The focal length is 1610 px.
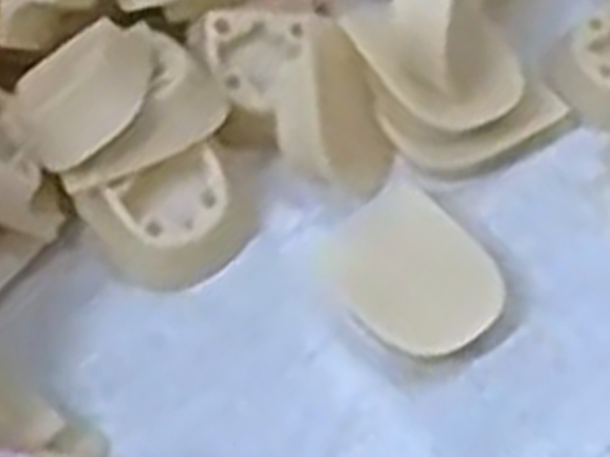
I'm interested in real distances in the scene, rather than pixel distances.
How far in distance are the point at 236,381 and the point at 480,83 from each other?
10.0 cm

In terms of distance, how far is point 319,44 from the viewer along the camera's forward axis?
42.6 centimetres

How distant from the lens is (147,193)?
1.367 feet

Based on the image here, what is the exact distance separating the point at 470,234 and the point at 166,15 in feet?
0.346

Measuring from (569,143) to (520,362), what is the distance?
71 millimetres

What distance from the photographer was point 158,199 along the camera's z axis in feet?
1.367

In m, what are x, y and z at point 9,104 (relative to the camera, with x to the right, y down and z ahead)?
(-0.078, -0.033, 0.423)

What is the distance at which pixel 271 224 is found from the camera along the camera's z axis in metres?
0.439

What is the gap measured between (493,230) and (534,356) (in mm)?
38

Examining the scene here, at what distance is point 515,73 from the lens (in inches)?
16.97

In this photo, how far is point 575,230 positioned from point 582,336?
1.20 inches

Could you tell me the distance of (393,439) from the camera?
0.407m

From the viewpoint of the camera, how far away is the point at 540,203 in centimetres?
43.7

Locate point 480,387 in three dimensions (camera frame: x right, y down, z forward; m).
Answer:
(0.045, 0.041, 0.414)

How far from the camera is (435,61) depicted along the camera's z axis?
412mm

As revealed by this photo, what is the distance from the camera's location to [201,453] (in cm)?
40.4

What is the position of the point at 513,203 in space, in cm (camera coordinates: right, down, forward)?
(5.6, -0.7, 43.7)

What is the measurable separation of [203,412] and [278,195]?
6.8cm
